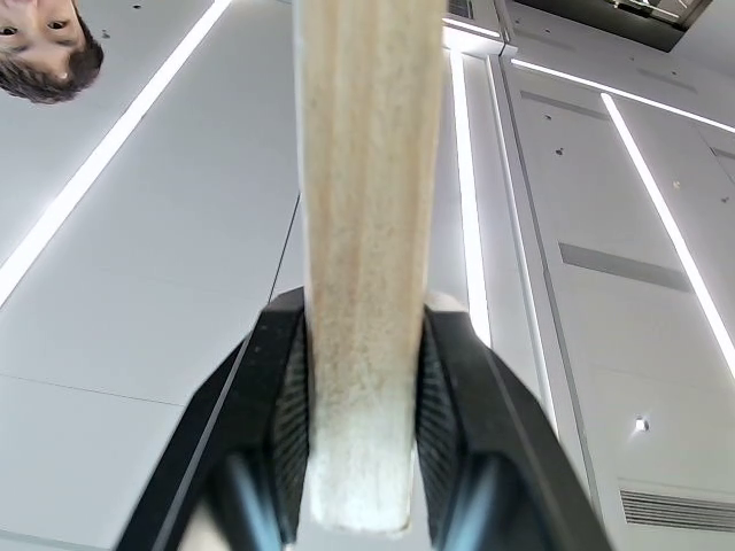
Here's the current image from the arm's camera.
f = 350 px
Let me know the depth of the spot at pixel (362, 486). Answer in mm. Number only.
80
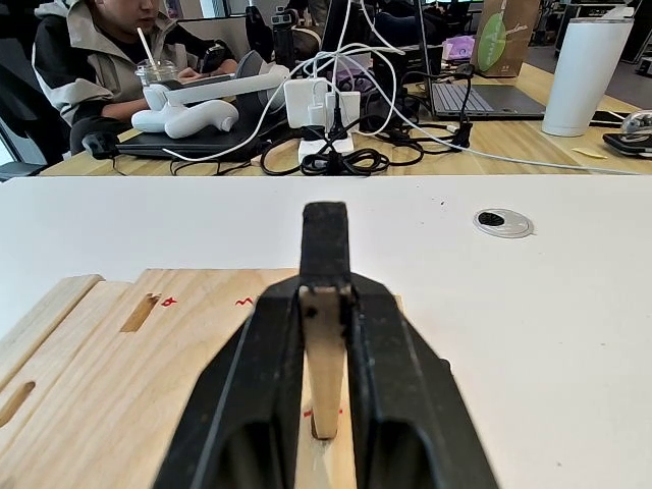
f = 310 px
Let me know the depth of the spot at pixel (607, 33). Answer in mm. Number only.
442
